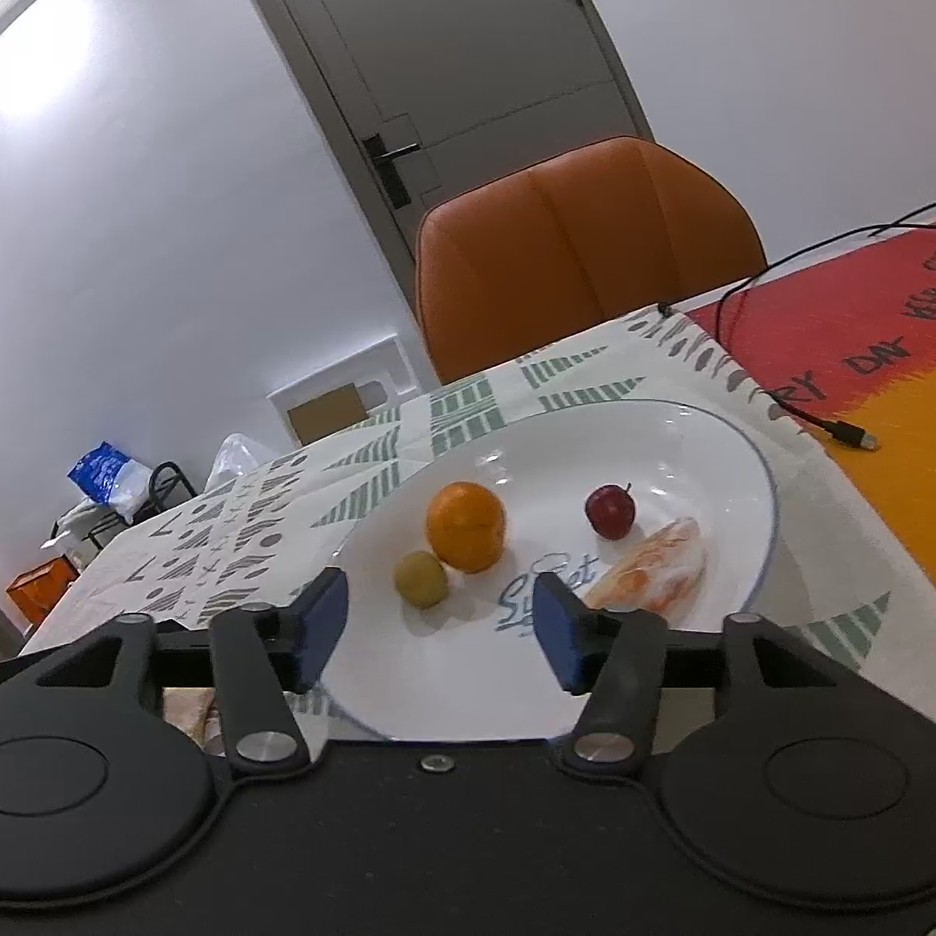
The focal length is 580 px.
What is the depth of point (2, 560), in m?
2.15
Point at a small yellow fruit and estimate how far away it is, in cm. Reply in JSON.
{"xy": [422, 583], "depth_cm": 26.4}
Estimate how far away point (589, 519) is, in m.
0.25
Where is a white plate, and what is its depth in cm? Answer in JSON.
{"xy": [461, 670], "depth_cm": 22.7}
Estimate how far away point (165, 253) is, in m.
1.62
